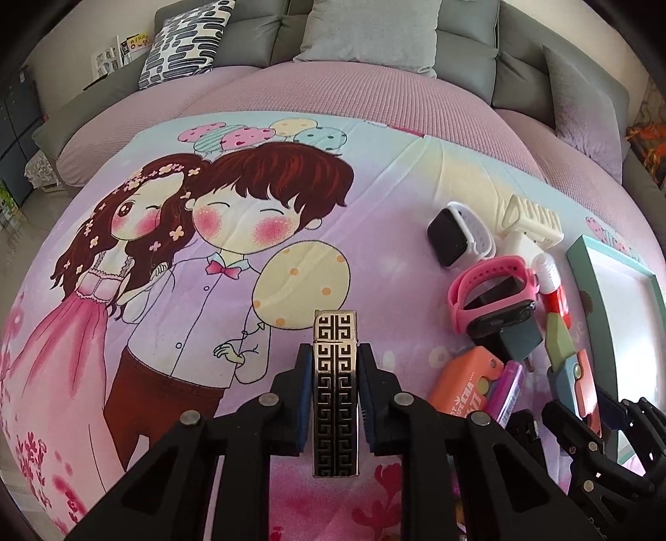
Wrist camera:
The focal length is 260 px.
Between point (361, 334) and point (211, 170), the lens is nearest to point (361, 334).
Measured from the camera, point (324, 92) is 0.355 metres away.
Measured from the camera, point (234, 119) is 0.281 metres away.
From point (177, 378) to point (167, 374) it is 0.007 metres.
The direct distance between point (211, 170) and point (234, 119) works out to 0.143 metres.
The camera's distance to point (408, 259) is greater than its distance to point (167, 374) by 0.047 metres.
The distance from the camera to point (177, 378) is 0.124 metres.
